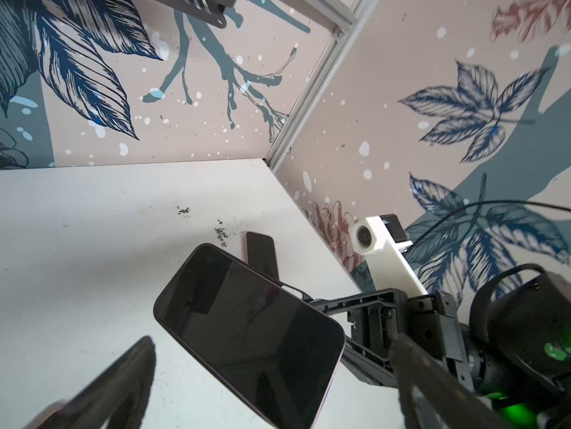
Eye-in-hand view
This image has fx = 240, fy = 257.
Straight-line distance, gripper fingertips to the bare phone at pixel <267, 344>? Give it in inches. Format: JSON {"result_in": 3.3}
